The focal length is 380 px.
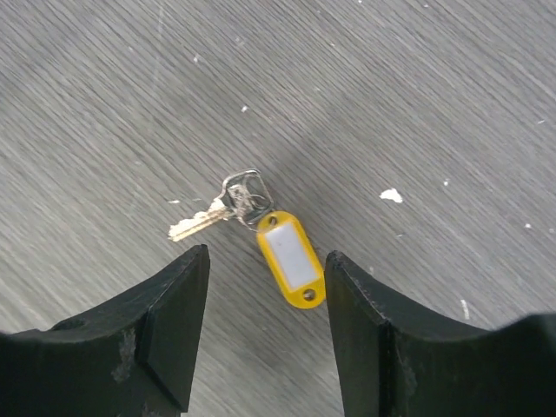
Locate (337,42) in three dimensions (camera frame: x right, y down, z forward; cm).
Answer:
(2.9, -8.2, 18.5)

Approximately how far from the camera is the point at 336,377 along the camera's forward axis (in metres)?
0.178

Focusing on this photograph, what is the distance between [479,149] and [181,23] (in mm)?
159

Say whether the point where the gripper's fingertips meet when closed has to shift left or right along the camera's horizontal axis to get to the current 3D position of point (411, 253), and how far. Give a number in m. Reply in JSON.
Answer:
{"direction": "right", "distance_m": 0.069}

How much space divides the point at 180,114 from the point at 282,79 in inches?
2.08

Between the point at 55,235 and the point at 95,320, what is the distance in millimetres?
124

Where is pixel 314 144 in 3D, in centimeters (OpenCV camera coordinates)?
(1.8, -3.1, 18.3)

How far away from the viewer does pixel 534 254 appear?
0.598 feet

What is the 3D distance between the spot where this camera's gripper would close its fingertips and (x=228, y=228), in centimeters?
3.8

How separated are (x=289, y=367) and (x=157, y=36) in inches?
6.83

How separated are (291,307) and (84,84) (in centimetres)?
14.9

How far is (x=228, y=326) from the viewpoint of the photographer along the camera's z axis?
0.586 feet

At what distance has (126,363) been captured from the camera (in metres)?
0.064

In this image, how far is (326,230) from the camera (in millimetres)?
181

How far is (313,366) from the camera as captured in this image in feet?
0.585

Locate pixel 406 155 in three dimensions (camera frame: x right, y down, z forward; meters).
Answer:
(0.062, -0.025, 0.183)

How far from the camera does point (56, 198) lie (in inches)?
7.10

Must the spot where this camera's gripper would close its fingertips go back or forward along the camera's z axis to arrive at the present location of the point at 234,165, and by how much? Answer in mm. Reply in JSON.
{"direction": "forward", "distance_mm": 33}

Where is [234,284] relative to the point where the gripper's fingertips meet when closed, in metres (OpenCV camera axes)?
(-0.016, 0.017, 0.030)

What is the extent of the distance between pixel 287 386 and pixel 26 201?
155mm

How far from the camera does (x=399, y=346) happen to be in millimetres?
62

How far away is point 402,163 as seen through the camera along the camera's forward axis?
0.183 m
